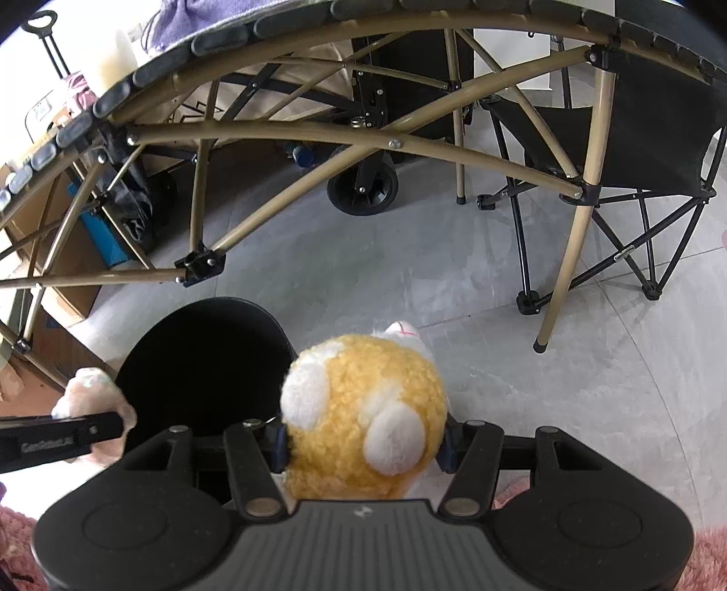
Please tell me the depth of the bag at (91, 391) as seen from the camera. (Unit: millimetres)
167 millimetres
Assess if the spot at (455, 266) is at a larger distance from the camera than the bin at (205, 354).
Yes
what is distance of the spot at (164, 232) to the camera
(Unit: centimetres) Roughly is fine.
97 centimetres
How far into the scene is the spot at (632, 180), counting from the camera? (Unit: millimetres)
323 millimetres
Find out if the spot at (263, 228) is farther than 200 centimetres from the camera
No
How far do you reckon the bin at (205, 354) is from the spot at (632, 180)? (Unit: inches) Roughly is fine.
24 inches
